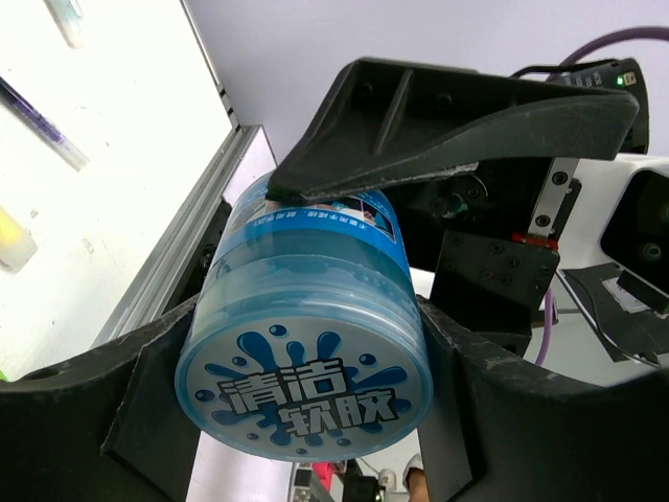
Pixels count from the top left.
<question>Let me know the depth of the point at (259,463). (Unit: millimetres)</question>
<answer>614</answer>
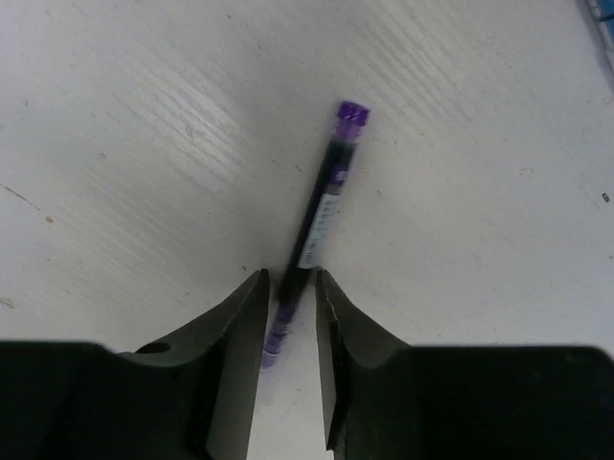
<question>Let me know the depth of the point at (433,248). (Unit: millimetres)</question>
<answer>143</answer>
